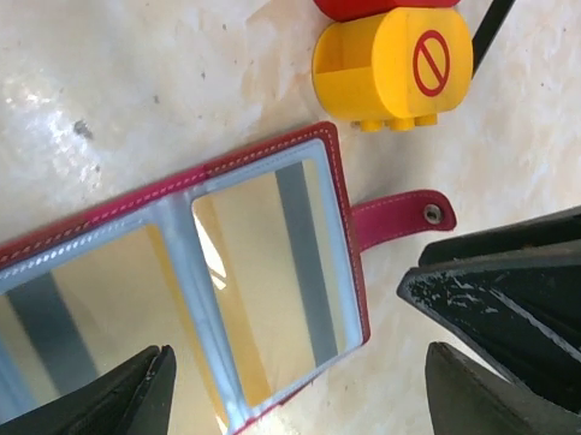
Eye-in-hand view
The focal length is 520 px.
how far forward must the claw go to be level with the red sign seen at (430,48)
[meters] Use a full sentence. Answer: The forward distance from the fingertips along the gripper's axis to the red sign seen at (430,48) is 0.115 m.
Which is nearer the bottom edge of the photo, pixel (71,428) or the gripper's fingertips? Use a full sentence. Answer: Pixel (71,428) is closer to the bottom edge than the gripper's fingertips.
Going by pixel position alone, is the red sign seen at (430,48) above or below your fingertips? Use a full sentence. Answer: In the image, the red sign seen at (430,48) is above the fingertips.
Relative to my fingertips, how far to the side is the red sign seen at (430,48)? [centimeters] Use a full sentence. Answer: The sideways correction needed to align the end effector with the red sign seen at (430,48) is 5.0 cm to the right.
